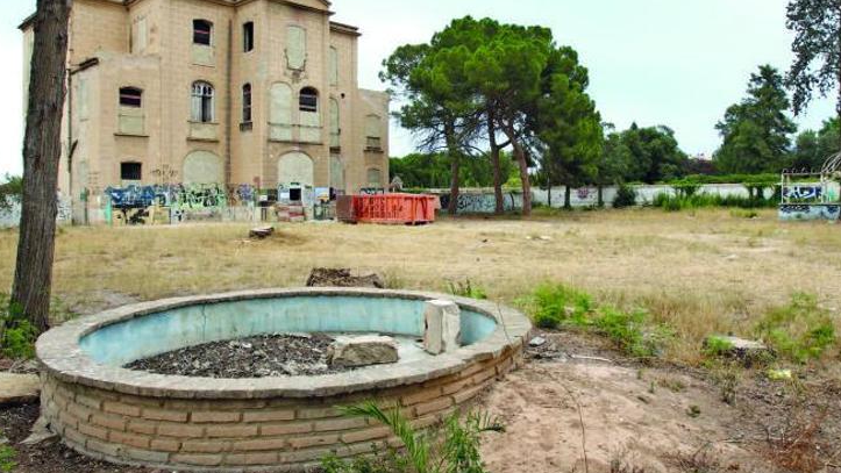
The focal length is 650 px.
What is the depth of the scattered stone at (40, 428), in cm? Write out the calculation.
Edge pixels: (20, 443), (49, 426)
Actual size ≈ 23.2 cm
Size in the image = √((49 − 20)² + (443 − 426)²) = 34 px
Depth = focal length × actual size / size in the image = 650 × 23.2 / 34 = 443.5 cm
